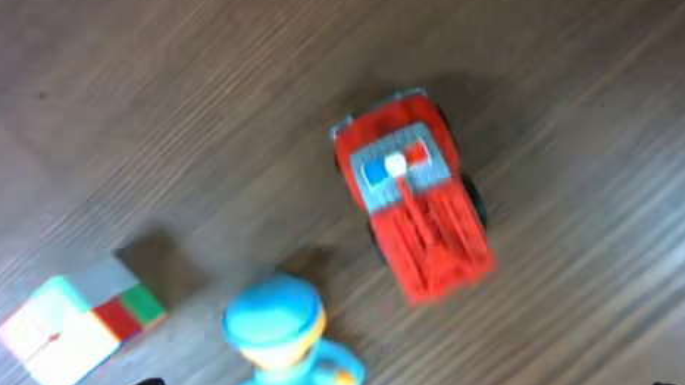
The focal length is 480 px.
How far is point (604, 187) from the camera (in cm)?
28.0
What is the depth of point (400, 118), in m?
0.227
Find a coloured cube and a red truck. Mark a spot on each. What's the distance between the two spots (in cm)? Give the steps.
Coloured cube: pixel (78, 318), depth ≈ 24.7 cm
Red truck: pixel (412, 194), depth ≈ 21.2 cm
Offset in the image plane ≈ 18.5 cm
Depth offset = 24.7 - 21.2 = 3.5 cm
Total distance = sqrt(offset in the image plane^2 + depth offset^2) = sqrt(18.5^2 + 3.5^2) = 18.8 cm
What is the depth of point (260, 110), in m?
0.277
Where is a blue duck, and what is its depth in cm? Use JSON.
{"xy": [291, 354], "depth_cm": 26.0}
